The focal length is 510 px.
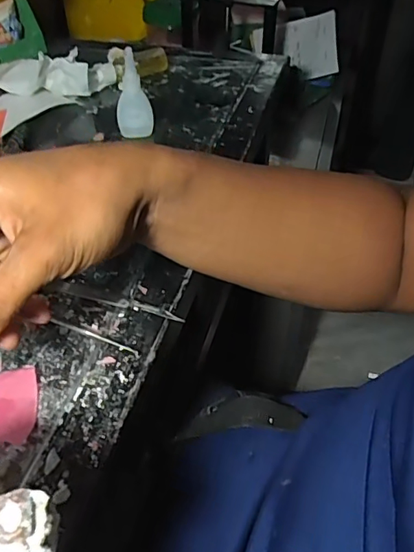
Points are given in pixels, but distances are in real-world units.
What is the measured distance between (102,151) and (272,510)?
22.0 centimetres

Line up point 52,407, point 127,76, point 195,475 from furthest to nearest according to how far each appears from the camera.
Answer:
point 127,76
point 195,475
point 52,407

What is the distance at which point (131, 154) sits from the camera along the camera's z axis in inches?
10.16

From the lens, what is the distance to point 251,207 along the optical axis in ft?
1.017

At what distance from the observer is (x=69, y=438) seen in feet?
0.929

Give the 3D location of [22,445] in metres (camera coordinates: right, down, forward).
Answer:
(-0.102, 0.093, 0.276)

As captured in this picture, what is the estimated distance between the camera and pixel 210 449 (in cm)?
33.8

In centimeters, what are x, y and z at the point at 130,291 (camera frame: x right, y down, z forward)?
(-5.5, 1.1, 36.0)

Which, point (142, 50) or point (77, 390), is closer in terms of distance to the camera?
point (77, 390)

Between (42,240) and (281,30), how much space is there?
772 millimetres

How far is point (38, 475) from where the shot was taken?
26.8 cm

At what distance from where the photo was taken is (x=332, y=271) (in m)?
0.357

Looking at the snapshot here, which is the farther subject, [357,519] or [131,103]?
[131,103]

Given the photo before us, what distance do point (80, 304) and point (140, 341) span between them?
0.171 feet

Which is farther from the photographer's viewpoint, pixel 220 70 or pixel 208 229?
pixel 220 70

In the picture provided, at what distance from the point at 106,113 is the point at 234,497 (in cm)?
41.2

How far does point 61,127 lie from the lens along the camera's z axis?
20.61 inches

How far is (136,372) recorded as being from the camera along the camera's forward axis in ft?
1.029

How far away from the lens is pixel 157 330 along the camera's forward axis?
337 millimetres

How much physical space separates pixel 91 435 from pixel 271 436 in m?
0.120

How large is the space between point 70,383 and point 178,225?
0.116 meters

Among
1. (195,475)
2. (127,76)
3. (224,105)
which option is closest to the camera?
(195,475)

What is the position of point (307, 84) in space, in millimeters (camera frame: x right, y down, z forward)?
(166, -318, 840)
